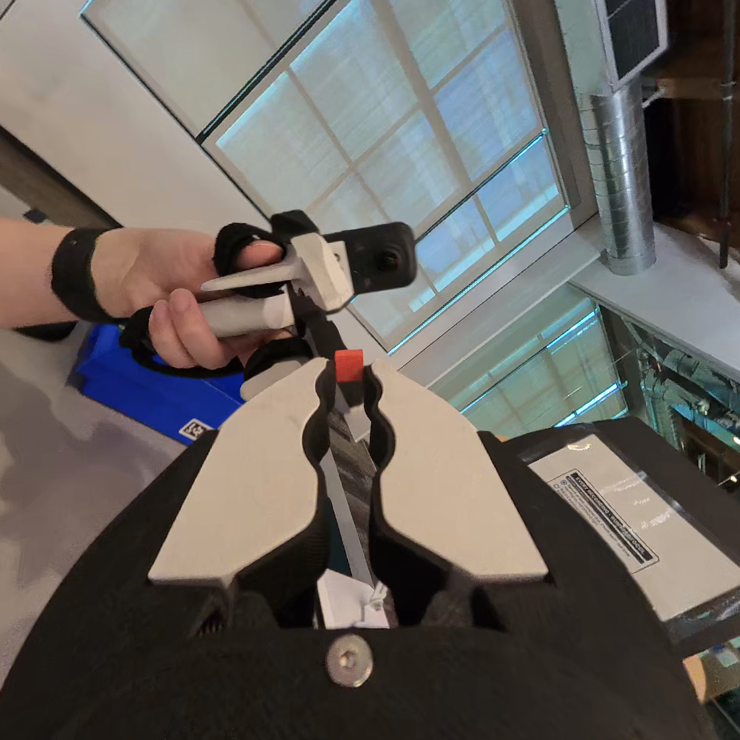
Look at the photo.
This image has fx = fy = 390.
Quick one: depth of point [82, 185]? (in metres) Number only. 2.3
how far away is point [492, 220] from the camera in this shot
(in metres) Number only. 3.5
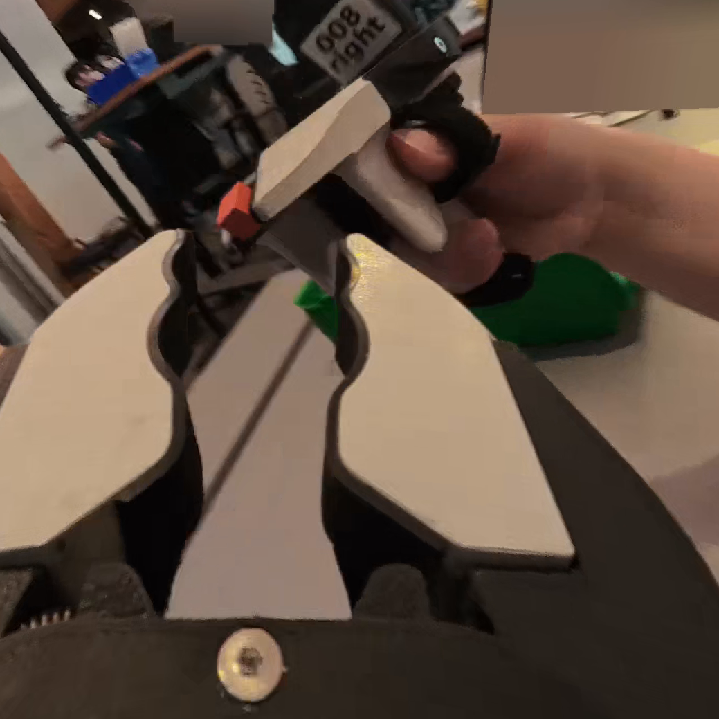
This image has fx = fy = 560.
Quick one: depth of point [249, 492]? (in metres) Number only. 0.6
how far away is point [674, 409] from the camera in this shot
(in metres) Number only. 0.4
